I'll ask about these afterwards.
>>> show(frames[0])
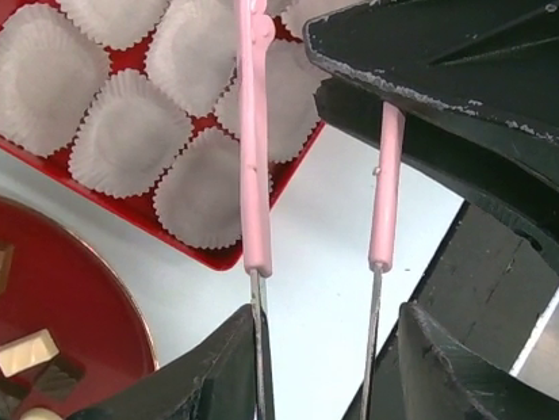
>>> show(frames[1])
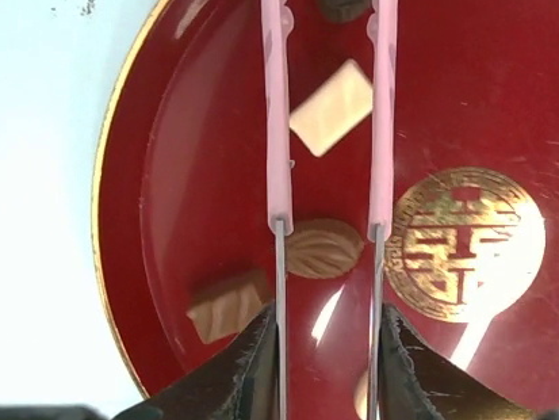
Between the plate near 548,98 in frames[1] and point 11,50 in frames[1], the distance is nine inches.
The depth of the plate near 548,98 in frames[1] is eight inches.
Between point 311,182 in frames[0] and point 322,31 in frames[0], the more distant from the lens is point 311,182 in frames[0].
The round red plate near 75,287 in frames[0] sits sixteen inches from the camera.
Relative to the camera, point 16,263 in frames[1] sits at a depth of ten inches.
